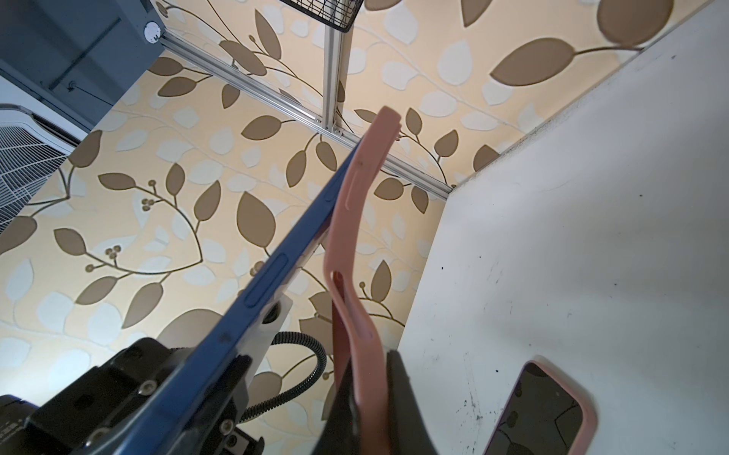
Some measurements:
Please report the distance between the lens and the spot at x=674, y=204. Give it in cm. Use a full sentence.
In camera coordinates, the spot at x=674, y=204 has a depth of 21.2 centimeters.
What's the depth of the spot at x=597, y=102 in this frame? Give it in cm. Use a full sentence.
Relative to the camera, the spot at x=597, y=102 sits at a depth of 35.0 centimeters.
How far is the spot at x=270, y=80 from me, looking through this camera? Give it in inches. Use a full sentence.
The spot at x=270, y=80 is at a depth of 29.0 inches.
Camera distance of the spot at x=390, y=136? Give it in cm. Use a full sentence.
Seen from the camera, the spot at x=390, y=136 lies at a depth of 10.1 centimeters.
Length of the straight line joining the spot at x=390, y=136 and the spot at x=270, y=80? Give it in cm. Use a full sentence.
The direct distance between the spot at x=390, y=136 and the spot at x=270, y=80 works out to 78.7 centimeters.
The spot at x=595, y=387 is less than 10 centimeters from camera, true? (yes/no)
No.
